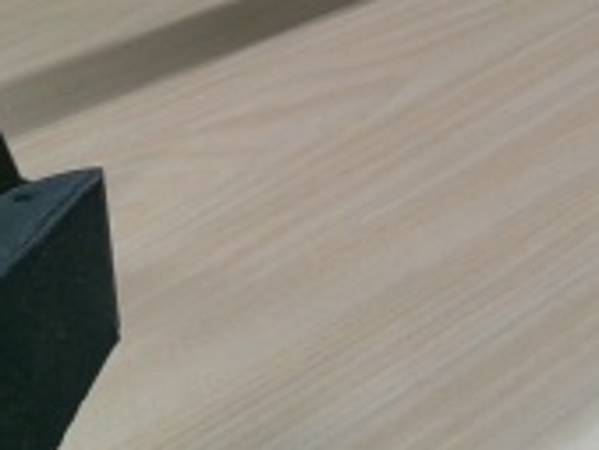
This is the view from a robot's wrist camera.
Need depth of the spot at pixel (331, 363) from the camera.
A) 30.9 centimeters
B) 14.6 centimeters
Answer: B) 14.6 centimeters
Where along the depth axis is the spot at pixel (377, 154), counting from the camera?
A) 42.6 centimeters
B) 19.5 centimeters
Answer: B) 19.5 centimeters
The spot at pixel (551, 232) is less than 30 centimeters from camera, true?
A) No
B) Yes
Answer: B) Yes
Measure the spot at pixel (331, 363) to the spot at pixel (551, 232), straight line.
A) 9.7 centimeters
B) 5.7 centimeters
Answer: B) 5.7 centimeters
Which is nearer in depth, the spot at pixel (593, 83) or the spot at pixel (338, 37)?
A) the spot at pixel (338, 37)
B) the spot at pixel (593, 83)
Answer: B) the spot at pixel (593, 83)
